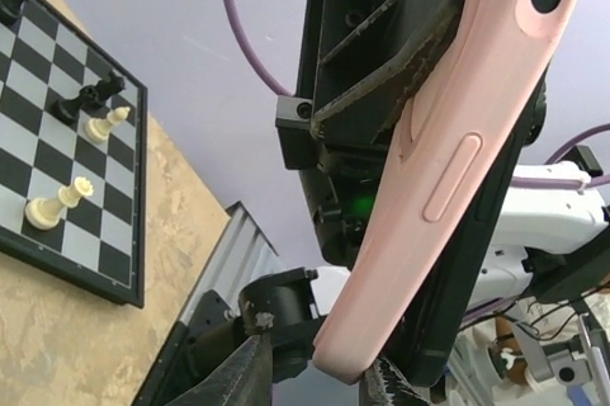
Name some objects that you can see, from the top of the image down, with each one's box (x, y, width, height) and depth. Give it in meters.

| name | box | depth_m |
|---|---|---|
| black chess piece | [94, 72, 32, 33] | 0.542 |
| black chess piece | [48, 86, 48, 40] | 0.502 |
| white chess piece | [85, 107, 46, 36] | 0.527 |
| white chess piece | [24, 178, 70, 52] | 0.419 |

